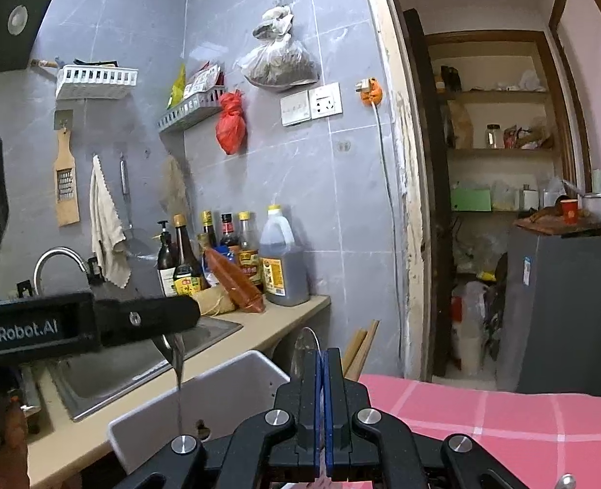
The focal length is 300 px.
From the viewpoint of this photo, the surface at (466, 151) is 64.5 in away.
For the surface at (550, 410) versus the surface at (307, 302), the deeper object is the surface at (307, 302).
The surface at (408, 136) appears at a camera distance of 23.8 in.
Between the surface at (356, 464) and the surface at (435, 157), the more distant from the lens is the surface at (435, 157).
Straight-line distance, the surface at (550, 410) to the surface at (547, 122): 75.0 in.
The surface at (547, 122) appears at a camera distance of 49.9 in.
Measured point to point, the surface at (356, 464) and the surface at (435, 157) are 58.0 in apart.
